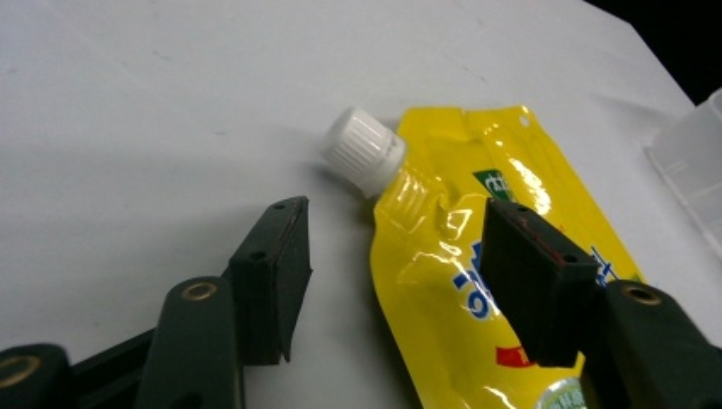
**Question:** Depth check: which is nearer the camera, the spot at (322, 79) or the spot at (579, 144)?
**Answer:** The spot at (322, 79).

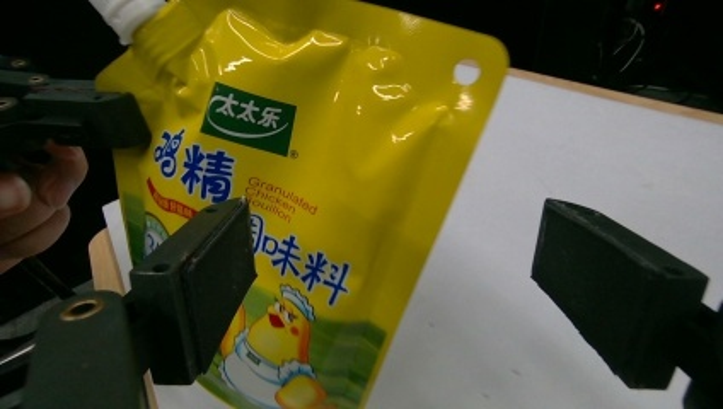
**Question:** Depth check: which is nearer the camera, the spot at (268, 190) or the spot at (29, 309)?
**Answer:** The spot at (268, 190).

